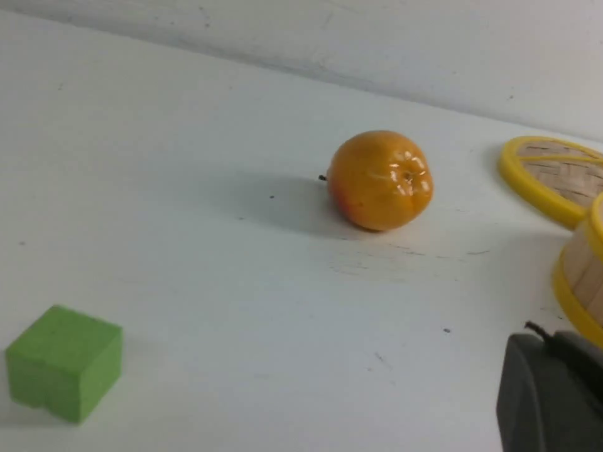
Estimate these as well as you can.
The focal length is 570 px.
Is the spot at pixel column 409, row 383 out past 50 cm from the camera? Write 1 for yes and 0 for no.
0
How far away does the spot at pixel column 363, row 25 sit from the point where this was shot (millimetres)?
~695 mm
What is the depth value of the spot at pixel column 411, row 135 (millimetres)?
~658 mm
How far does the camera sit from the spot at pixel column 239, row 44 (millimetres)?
~707 mm
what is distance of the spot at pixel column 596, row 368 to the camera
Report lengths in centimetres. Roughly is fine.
~10 cm
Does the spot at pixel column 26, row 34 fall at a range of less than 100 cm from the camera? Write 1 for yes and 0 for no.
1
